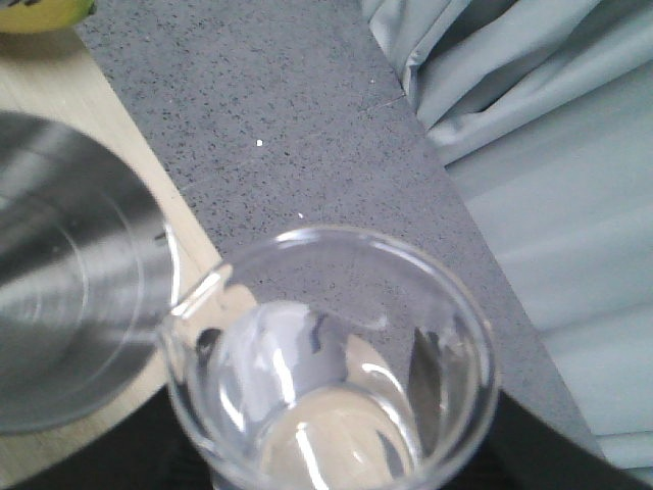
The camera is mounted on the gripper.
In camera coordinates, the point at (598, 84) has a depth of 0.423 m.
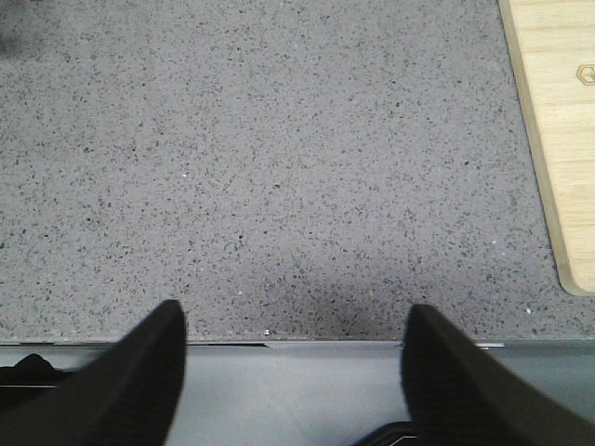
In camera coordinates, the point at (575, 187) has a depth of 0.276 m.
